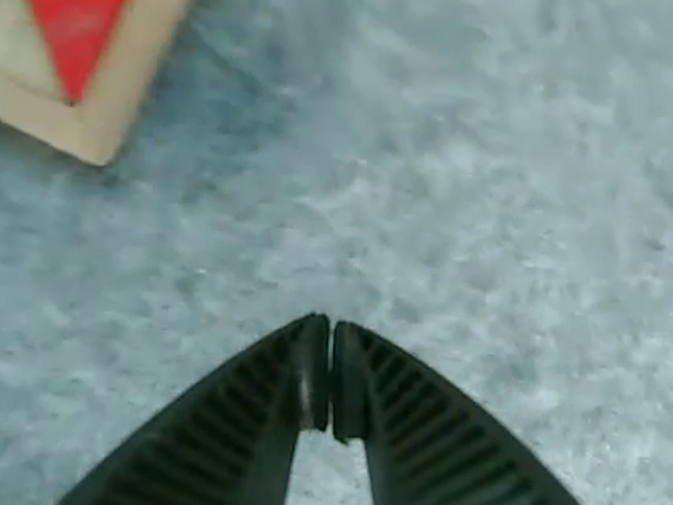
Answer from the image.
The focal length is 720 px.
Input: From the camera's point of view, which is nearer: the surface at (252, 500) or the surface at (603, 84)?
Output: the surface at (252, 500)
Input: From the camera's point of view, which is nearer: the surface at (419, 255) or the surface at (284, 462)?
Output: the surface at (284, 462)
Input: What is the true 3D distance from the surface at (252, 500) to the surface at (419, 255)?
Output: approx. 92 mm
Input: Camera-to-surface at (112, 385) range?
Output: approx. 180 mm
